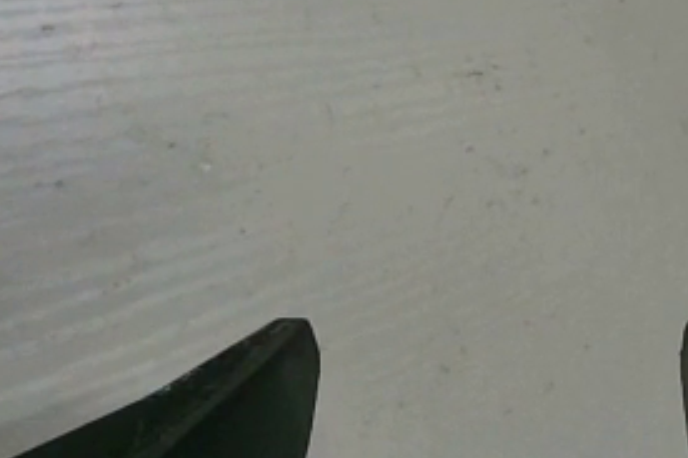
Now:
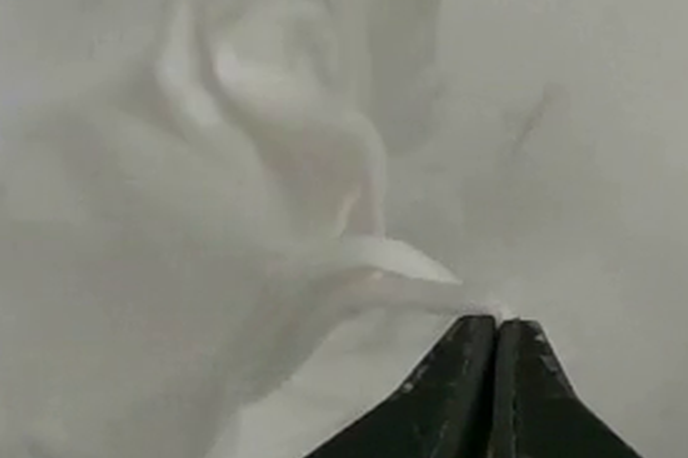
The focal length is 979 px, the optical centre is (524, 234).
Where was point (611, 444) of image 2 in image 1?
on the gripper
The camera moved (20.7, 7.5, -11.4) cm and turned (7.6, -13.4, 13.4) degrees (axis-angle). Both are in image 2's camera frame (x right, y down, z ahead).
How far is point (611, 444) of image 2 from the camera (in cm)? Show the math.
Match in image 1: it moves with the camera, so can't triangulate
Depth ≈ 9.5 cm
